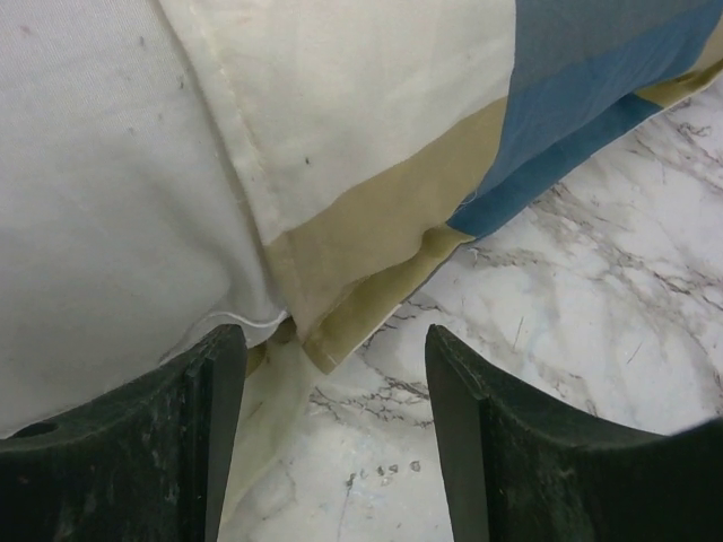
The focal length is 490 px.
Could you estimate how far the point at x=215, y=111 is from the camera in cm? No need to be exact. Answer: 11
closer one? the point at x=700, y=271 / the point at x=73, y=218 Answer: point at x=73, y=218
If I'm looking through this camera, how far away is the point at x=367, y=425 in cm? No need to be exact. Answer: 25
distance from the point at x=394, y=472 to the point at x=367, y=425 in cm? No need to be exact. Answer: 3
Tell me which of the point at x=394, y=472 and the point at x=194, y=114 is more distant from the lens. Answer: point at x=394, y=472
Estimate the distance from the camera to the point at x=594, y=32. (Unit: cm) No need to be exact. Answer: 18
